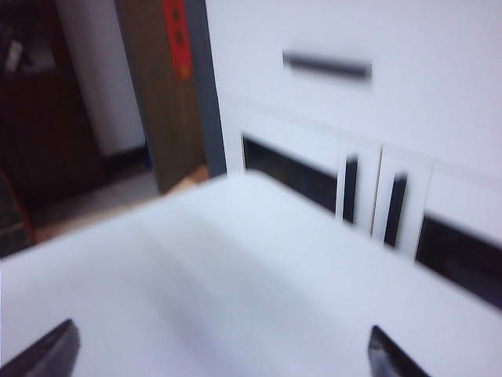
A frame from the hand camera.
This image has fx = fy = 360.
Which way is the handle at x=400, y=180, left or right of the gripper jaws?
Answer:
right
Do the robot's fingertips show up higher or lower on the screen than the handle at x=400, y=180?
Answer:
lower
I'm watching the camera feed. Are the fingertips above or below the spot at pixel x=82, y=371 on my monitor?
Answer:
above
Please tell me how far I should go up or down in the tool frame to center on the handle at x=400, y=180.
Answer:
down by 15.2 cm
